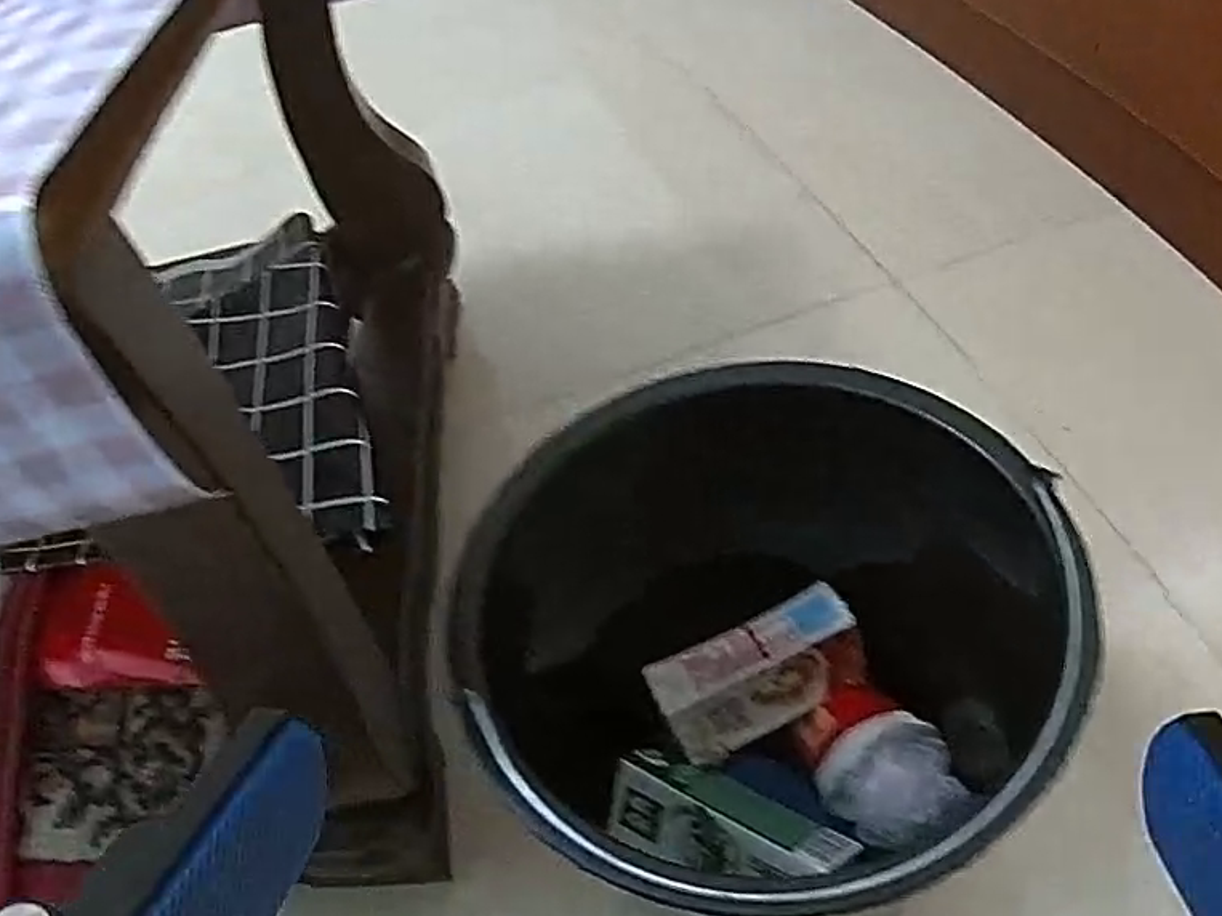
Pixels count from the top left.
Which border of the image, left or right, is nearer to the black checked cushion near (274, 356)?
Left.
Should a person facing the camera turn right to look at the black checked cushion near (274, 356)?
Yes.
